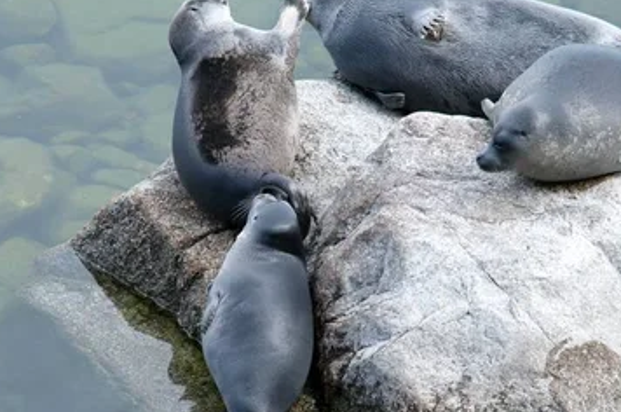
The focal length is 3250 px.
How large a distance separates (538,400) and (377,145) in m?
3.28

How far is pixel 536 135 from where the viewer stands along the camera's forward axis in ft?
39.4

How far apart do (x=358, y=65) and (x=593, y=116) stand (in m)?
3.36

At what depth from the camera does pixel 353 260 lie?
12106 millimetres

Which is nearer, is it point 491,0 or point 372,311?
point 372,311

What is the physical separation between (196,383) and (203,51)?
220 cm

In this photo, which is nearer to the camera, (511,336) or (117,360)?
(511,336)

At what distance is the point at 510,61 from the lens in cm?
1456

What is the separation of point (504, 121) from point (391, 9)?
11.3ft

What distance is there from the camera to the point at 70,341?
45.3 ft

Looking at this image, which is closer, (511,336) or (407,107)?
(511,336)

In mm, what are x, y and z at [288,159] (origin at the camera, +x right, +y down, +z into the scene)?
(-91, -194, 13631)

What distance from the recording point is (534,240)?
11704mm

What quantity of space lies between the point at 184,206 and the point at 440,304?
263 centimetres

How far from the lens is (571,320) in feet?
37.0

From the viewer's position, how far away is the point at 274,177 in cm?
1306

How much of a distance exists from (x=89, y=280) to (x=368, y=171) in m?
1.87

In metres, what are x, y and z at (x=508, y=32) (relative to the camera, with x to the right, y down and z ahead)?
(0.90, -0.79, 14.77)

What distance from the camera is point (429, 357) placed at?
11072 mm

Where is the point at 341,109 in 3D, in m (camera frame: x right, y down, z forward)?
(0.14, -0.45, 15.00)

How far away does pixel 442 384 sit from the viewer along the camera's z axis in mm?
10949
